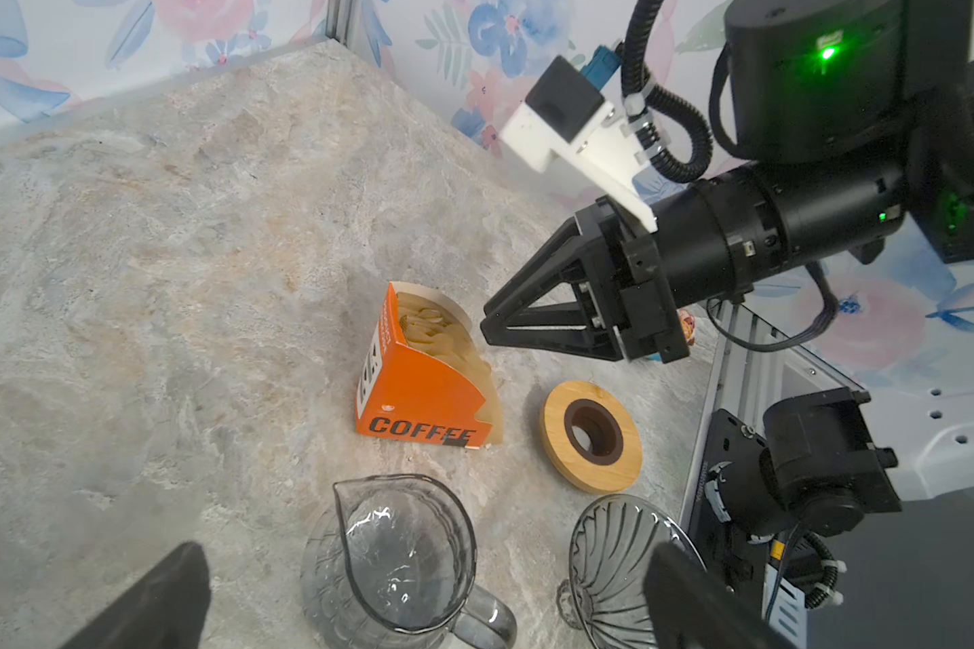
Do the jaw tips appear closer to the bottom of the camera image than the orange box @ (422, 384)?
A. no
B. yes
B. yes

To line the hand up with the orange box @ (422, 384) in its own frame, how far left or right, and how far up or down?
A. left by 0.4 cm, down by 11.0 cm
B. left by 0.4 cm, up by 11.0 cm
A. left by 0.4 cm, down by 11.0 cm

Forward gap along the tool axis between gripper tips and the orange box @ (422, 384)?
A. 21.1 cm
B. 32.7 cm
A. 21.1 cm

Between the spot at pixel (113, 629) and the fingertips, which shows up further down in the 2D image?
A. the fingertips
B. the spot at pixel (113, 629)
B. the spot at pixel (113, 629)

